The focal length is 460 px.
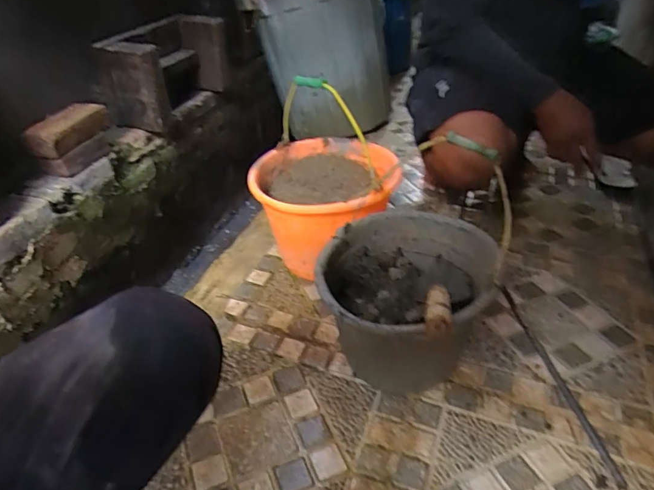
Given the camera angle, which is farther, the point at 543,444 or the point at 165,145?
the point at 165,145

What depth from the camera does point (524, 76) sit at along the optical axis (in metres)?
0.968

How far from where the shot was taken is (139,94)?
1.065 metres

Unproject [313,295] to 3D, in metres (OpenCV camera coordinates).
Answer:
(-0.028, 0.103, 0.936)

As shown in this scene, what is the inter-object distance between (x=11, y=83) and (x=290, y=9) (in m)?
0.708

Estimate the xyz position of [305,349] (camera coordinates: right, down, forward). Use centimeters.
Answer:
(-4.0, 18.8, 82.9)

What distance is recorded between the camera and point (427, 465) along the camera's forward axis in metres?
0.652

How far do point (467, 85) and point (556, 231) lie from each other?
1.347 ft

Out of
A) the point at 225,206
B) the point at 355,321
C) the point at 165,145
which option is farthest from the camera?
the point at 225,206

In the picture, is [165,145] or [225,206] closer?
[165,145]

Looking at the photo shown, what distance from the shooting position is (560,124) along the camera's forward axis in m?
0.911

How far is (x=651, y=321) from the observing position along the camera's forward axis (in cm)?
88.1

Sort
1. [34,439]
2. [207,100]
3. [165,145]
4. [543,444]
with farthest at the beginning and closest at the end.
[207,100] > [165,145] > [543,444] > [34,439]

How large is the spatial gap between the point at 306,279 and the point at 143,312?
0.616 meters

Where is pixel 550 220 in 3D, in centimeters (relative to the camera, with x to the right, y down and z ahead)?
(55.2, -5.9, 115.8)

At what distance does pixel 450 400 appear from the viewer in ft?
2.418

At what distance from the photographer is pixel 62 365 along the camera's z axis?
328 millimetres

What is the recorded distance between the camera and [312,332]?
857 mm

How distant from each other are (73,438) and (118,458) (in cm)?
3.6

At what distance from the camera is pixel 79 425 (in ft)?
1.054

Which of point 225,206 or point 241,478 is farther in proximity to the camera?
point 225,206

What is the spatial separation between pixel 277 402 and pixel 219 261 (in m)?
0.430

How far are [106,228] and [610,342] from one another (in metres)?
1.048
